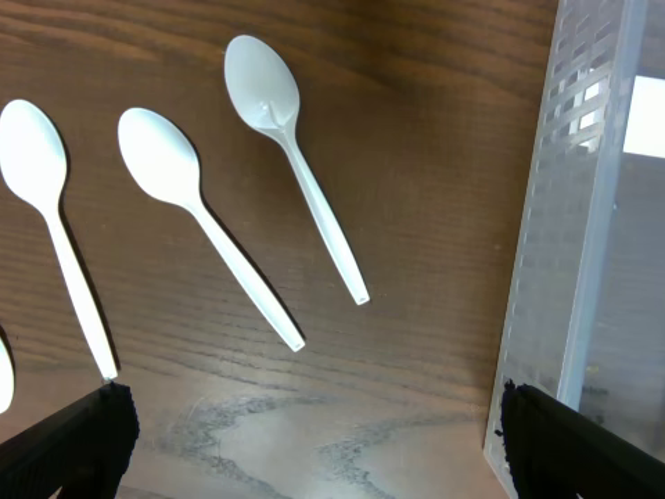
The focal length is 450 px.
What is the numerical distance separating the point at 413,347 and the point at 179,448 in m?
0.149

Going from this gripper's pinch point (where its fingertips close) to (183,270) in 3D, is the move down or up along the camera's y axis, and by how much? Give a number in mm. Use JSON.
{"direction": "up", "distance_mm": 21}

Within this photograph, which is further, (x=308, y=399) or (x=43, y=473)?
(x=308, y=399)

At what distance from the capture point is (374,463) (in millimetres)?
265

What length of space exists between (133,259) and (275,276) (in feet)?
0.269

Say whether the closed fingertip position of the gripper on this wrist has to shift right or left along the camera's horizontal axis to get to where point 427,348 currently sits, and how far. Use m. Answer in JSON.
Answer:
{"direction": "right", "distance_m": 0.060}

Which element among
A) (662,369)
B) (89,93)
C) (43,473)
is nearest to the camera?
(43,473)

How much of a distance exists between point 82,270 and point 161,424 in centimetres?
10.0

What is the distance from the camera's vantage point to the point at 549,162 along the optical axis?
240 millimetres

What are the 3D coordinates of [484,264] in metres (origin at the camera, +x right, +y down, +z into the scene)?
(0.088, 0.009, 0.266)

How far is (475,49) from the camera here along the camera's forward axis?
0.263m

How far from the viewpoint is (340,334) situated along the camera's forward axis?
0.262 meters

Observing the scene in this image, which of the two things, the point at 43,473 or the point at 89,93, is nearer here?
the point at 43,473

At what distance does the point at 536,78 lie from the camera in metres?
0.266

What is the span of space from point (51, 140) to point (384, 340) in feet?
0.732

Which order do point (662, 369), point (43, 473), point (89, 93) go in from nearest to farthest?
point (43, 473)
point (89, 93)
point (662, 369)

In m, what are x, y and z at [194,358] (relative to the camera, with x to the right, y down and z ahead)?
(-0.080, 0.063, 0.257)

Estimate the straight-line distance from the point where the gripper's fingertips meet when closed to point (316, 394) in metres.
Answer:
0.175

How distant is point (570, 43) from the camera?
9.66 inches

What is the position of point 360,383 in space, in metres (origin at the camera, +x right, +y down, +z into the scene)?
(0.016, 0.078, 0.264)

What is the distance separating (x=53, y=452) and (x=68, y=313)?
215mm

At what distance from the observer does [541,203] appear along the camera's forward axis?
0.243 meters

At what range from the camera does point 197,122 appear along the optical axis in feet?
0.836

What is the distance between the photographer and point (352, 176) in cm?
26.1

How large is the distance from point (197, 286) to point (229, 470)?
0.110 meters

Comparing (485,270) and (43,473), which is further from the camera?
(485,270)

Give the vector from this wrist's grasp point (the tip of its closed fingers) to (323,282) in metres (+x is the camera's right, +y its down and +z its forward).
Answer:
(-0.001, -0.015, 0.166)
